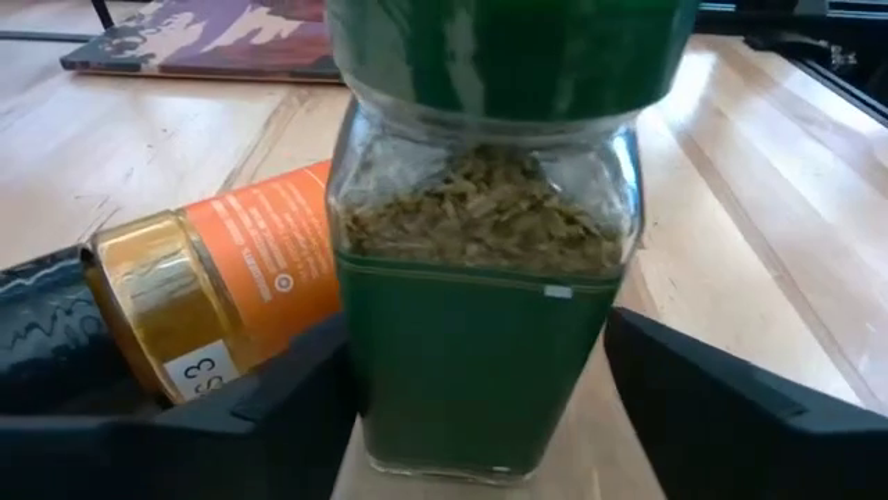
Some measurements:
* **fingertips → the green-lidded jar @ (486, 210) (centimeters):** 5.6
